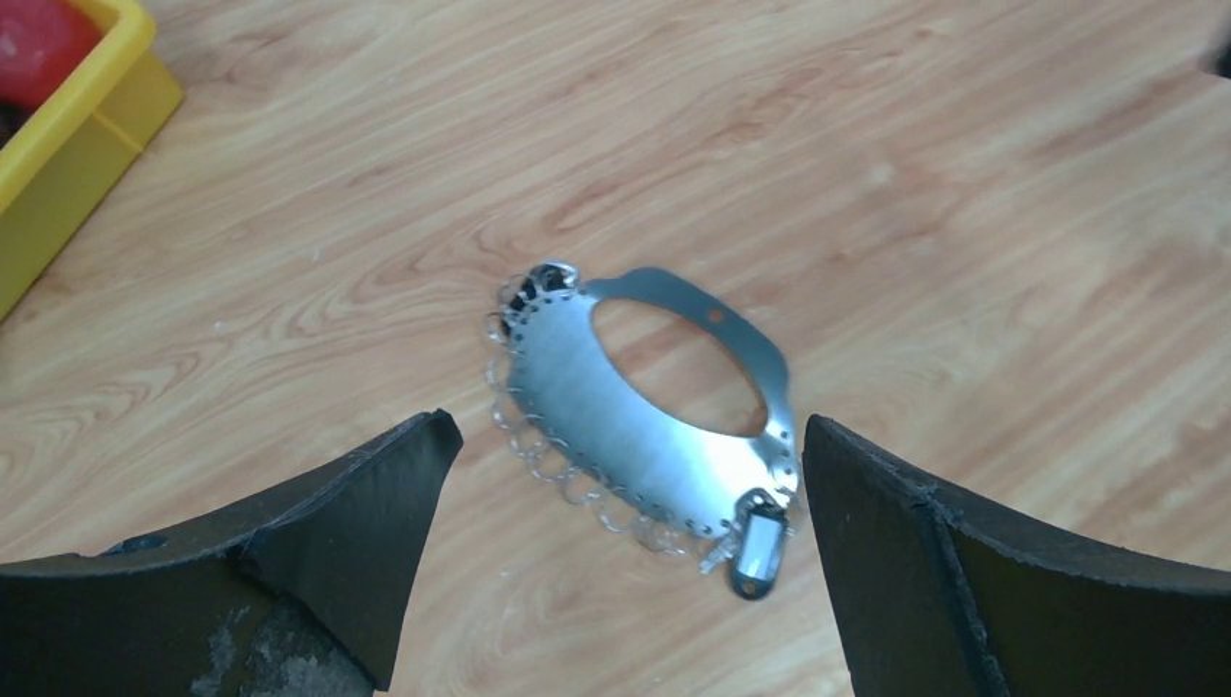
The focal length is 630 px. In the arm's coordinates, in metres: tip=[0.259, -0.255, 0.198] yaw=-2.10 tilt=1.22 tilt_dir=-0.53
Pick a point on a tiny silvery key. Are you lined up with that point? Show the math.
Tiny silvery key: at (714, 552)
Spot straight below the gripper: (616, 505)
Offset right in the image ≈ 0.050 m
Offset up in the image ≈ -0.023 m
Image right, in the arm's axes = (cos(yaw), sin(yaw)) = (cos(-2.10), sin(-2.10)) = (-0.505, -0.863)
Image up, in the arm's axes = (-sin(yaw), cos(yaw)) = (0.863, -0.505)
Move = offset right × image right + offset up × image up = 0.050 × (-0.505, -0.863) + (-0.023) × (0.863, -0.505) = (-0.045, -0.032) m
Goal = tip + move = (0.259, -0.255) + (-0.045, -0.032) = (0.214, -0.287) m
Length of the move = √((-0.045)² + (-0.032)²) = 0.055 m
Lined up (within 0.02 m)? 0.055 ≥ 0.02, so no
